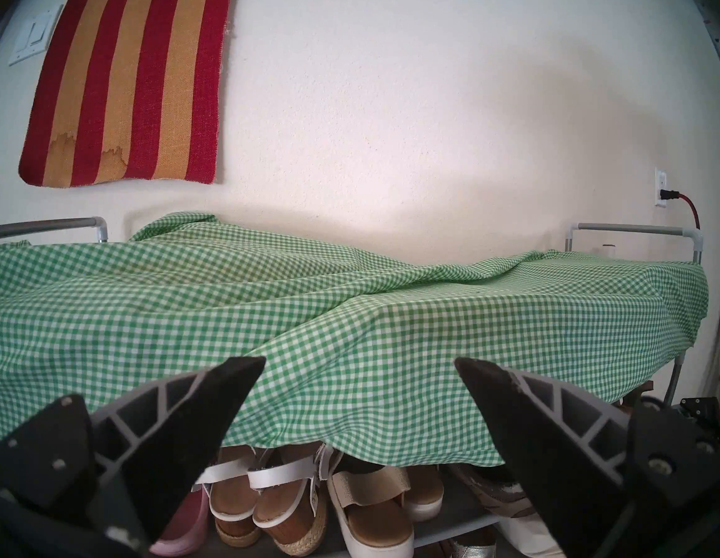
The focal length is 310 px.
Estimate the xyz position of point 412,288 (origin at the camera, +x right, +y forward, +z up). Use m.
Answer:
(0.054, 0.309, -0.010)

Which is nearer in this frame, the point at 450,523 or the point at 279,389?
the point at 279,389

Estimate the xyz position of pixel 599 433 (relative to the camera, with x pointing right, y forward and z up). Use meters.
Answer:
(0.054, 0.058, -0.035)

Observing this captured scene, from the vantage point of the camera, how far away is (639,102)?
65.6 cm

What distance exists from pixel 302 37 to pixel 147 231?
40.2cm

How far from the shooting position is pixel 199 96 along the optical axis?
43.7 cm

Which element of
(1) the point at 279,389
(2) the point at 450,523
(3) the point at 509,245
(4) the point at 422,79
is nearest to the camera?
(1) the point at 279,389

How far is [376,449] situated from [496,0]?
0.83 m

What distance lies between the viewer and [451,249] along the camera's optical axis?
1.899 ft

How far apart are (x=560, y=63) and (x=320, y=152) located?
59.5cm

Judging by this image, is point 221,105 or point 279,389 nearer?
point 279,389

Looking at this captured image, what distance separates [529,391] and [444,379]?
5.14 inches

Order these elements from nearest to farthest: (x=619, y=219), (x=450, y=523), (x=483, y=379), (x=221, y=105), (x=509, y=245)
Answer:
(x=483, y=379) → (x=450, y=523) → (x=221, y=105) → (x=509, y=245) → (x=619, y=219)

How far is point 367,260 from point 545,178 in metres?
0.47

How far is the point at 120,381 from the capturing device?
160 mm

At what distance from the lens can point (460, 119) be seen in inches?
21.55

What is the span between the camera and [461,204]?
571 millimetres

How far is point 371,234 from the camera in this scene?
0.54 metres

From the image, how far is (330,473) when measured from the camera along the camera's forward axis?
309mm

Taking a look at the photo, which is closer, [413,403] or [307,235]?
[413,403]

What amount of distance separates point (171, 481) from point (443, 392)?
173 millimetres

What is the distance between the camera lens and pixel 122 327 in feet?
0.53

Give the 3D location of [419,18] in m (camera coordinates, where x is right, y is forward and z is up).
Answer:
(0.111, 0.501, 0.488)
